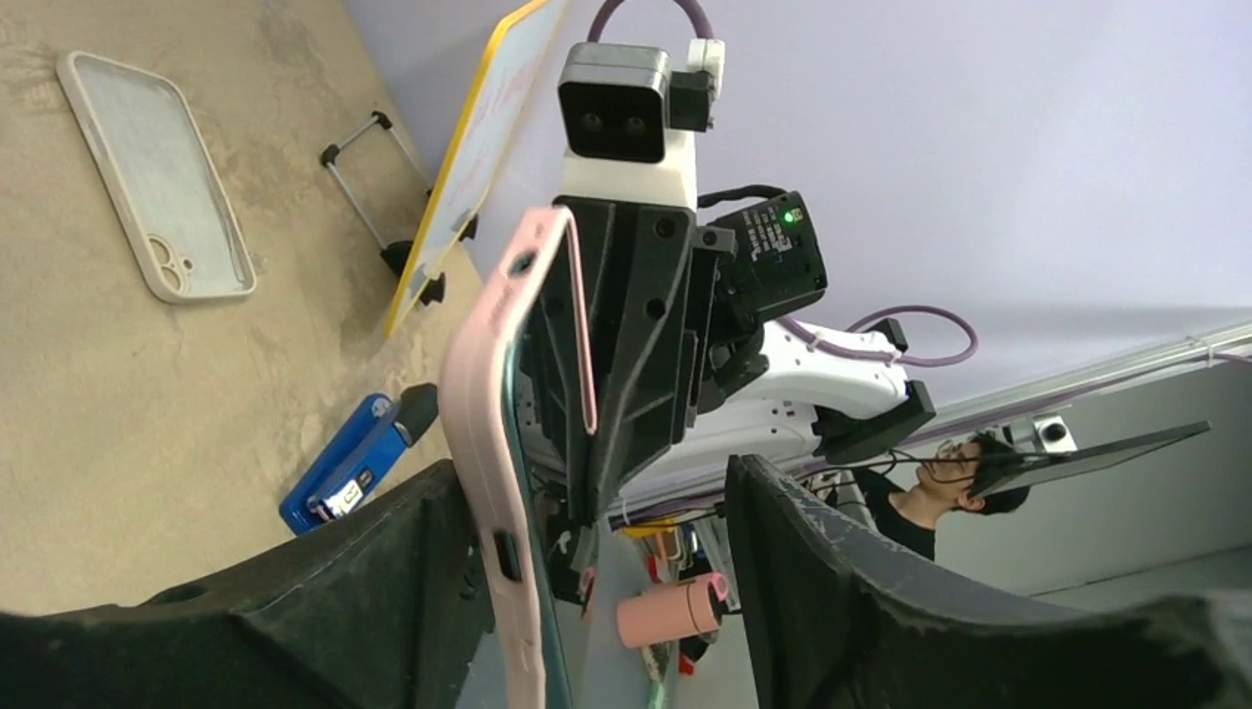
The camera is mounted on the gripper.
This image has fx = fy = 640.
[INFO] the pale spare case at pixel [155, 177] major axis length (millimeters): 155
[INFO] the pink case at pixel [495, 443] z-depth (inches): 5
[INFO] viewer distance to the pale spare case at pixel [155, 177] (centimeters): 39
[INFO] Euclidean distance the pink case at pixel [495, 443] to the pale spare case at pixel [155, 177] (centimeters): 41
